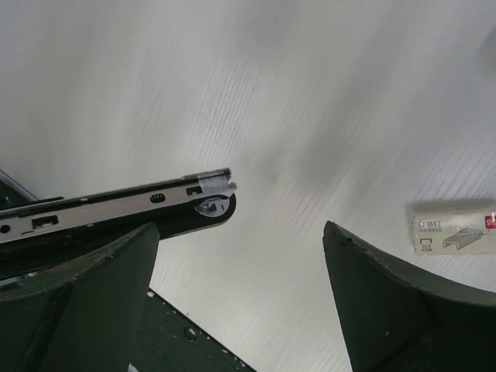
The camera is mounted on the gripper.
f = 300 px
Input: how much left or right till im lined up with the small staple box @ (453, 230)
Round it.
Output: right 14 cm
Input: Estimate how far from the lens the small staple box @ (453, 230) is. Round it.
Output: 20 cm
